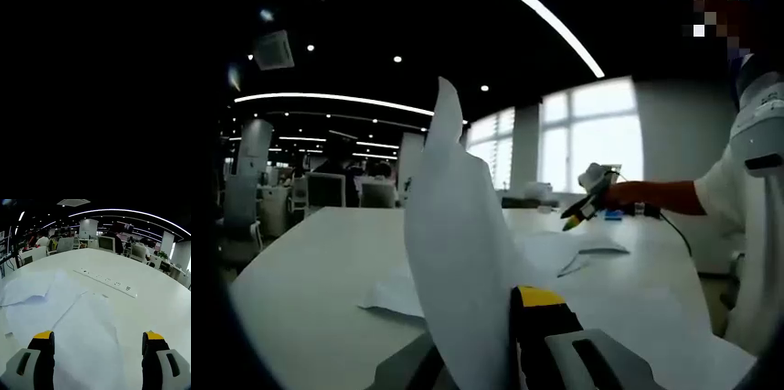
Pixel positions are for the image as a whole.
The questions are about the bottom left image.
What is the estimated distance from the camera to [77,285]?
0.903 feet

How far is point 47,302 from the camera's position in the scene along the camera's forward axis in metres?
0.203

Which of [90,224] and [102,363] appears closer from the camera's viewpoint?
[102,363]

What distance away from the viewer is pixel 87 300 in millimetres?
225

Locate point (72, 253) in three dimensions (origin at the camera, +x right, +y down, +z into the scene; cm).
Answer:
(-20.3, -34.9, 64.7)

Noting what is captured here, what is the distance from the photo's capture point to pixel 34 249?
53.34 inches

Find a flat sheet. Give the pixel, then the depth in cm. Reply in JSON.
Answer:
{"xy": [86, 330], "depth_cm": 15.6}

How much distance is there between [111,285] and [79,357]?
24.0cm

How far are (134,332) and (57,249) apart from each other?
2.214 metres

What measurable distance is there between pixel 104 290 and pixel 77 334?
162 millimetres

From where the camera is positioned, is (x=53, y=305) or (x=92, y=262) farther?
(x=92, y=262)

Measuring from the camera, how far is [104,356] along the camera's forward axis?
0.116 m

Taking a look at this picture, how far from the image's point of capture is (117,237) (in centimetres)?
132.2

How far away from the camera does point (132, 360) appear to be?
0.349 feet

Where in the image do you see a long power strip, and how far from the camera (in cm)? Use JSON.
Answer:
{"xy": [104, 280], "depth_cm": 31.8}

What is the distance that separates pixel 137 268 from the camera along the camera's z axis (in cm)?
50.3

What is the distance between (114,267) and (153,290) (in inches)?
9.39

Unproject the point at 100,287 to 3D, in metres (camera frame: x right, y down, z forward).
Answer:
(0.016, -0.022, 0.275)

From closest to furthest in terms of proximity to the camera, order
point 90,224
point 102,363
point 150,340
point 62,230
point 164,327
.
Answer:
point 150,340, point 102,363, point 164,327, point 62,230, point 90,224
